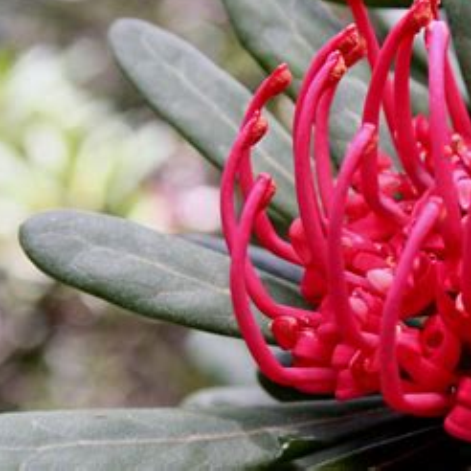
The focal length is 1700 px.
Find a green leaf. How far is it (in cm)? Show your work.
Position in the image: (138, 269)
Edge pixels: (20, 228), (303, 305)
Apparent size = sqrt((303 - 20)^2 + (305 - 228)^2) = 293 px
True size: about 4.3 cm
Depth = focal length * true size / apparent size = 1700 * 4.3 / 293 = 24.9 cm
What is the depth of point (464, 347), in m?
0.23
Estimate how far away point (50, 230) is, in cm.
25.0
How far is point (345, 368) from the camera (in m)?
0.23
